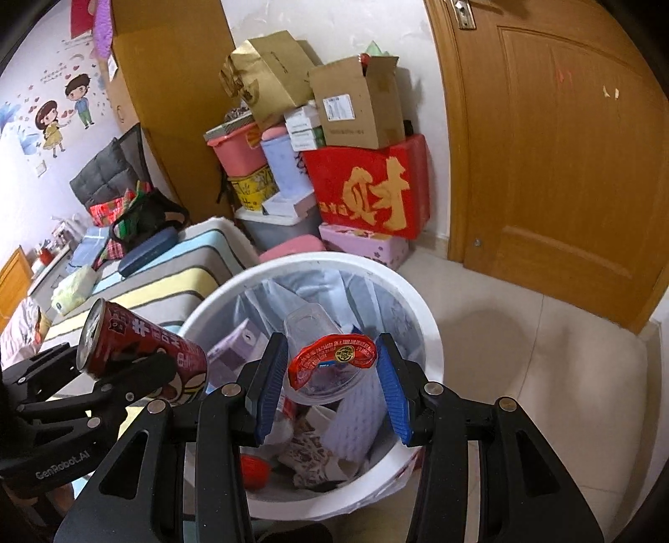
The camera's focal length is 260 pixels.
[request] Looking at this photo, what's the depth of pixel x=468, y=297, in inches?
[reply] about 30.3 inches
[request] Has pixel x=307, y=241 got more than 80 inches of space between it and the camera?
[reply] no
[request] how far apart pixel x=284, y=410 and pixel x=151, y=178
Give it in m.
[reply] about 1.063 metres
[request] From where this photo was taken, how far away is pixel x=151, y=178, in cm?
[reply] about 81.7 centimetres
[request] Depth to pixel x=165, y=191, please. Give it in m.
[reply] about 0.886 metres
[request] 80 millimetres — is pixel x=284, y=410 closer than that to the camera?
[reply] no
